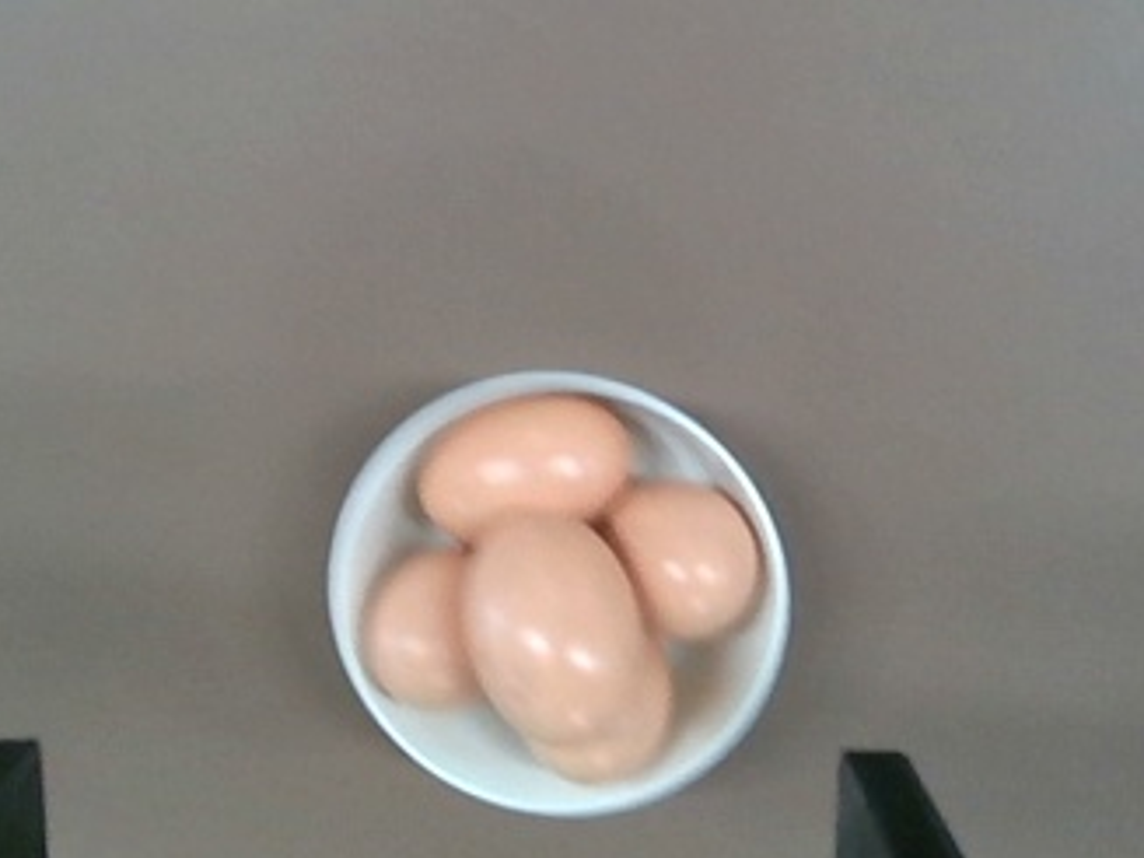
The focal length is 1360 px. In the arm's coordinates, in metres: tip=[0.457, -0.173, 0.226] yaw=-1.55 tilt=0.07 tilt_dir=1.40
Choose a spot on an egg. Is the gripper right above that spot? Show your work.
Egg: pixel (551, 453)
Where the gripper would land: (544, 433)
Error right in the picture ≈ 0.002 m
Error up in the picture ≈ -0.006 m
Picture right, in the arm's axes = (cos(yaw), sin(yaw)) = (cos(-1.55), sin(-1.55)) = (0.021, -1.000)
Picture up, in the arm's axes = (-sin(yaw), cos(yaw)) = (1.000, 0.021)
Move = error right · picture right + error up · picture up = 0.002 · (0.021, -1.000) + (-0.006) · (1.000, 0.021) = (-0.006, -0.002) m
Target = tip + move = (0.457, -0.173) + (-0.006, -0.002) = (0.451, -0.175) m
Distance to move = √((-0.006)² + (-0.002)²) = 0.006 m
Lined up (within 0.02 m)? 0.006 < 0.02, so yes
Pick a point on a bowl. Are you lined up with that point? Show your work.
Bowl: pixel (467, 747)
Where the gripper would land: (544, 433)
Error right in the picture ≈ -0.021 m
Error up in the picture ≈ -0.086 m
Picture right, in the arm's axes = (cos(yaw), sin(yaw)) = (cos(-1.55), sin(-1.55)) = (0.021, -1.000)
Picture up, in the arm's axes = (-sin(yaw), cos(yaw)) = (1.000, 0.021)
Move = error right · picture right + error up · picture up = -0.021 · (0.021, -1.000) + (-0.086) · (1.000, 0.021) = (-0.086, 0.019) m
Target = tip + move = (0.457, -0.173) + (-0.086, 0.019) = (0.371, -0.154) m
Distance to move = √((-0.086)² + 0.019²) = 0.088 m
Lined up (within 0.02 m)? 0.088 ≥ 0.02, so no
